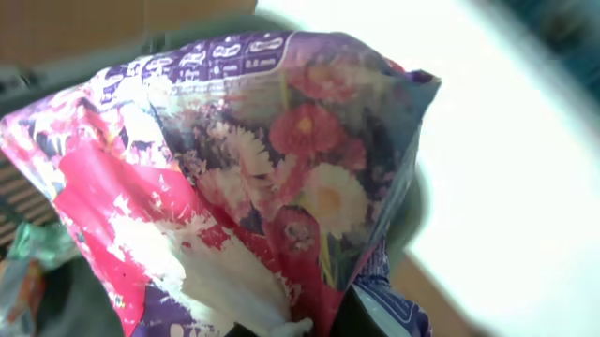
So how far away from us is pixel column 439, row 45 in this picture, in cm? About 41.0 cm
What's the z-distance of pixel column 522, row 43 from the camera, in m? About 0.355 m
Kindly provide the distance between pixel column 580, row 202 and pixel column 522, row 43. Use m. About 0.225 m
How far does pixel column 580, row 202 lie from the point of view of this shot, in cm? About 39.8 cm
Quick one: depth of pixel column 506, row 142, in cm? About 41.8 cm
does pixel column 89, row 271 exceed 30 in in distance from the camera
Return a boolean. False
